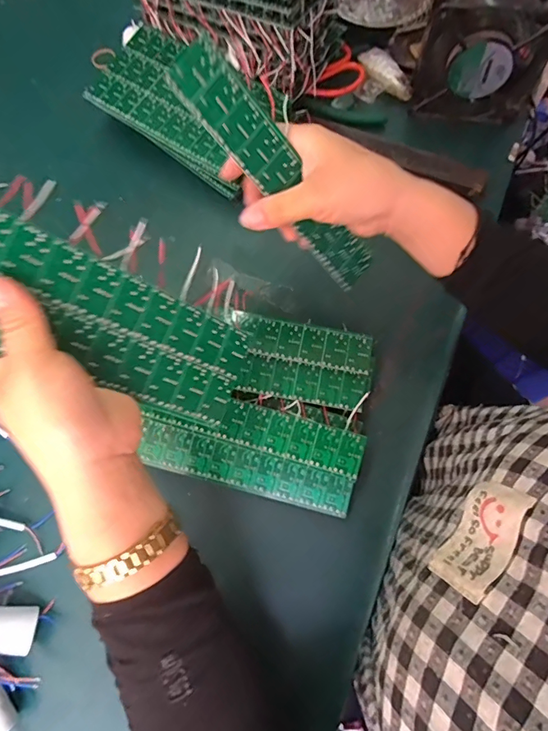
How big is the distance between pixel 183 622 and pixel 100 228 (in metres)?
0.403

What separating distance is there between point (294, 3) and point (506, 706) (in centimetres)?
52.6

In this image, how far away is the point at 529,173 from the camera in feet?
2.412

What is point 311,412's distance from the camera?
1.271ft

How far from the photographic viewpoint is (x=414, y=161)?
0.470 metres

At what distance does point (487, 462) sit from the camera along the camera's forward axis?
0.882 feet

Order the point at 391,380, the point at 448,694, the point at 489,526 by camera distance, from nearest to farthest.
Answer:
1. the point at 448,694
2. the point at 489,526
3. the point at 391,380

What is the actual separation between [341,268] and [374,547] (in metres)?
0.235

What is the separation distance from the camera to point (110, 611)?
23.2 centimetres

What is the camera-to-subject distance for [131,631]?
233mm

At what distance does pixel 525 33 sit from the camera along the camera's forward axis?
0.420m

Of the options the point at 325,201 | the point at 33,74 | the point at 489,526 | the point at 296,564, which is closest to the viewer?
the point at 489,526

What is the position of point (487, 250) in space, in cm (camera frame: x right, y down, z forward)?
(15.6, -8.4, 32.0)

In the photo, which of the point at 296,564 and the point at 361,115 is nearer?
the point at 296,564

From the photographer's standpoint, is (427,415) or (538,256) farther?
(427,415)

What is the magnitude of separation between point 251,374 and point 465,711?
0.266m

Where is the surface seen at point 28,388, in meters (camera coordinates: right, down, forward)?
(-0.120, 0.011, 0.215)

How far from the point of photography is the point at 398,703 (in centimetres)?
20.3

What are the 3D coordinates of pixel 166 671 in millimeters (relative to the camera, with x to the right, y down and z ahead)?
(-58, 166, 238)

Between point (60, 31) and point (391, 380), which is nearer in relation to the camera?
point (391, 380)

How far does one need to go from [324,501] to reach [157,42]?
520 mm

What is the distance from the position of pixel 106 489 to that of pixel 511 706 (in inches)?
7.85

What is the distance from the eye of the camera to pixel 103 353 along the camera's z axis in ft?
0.873
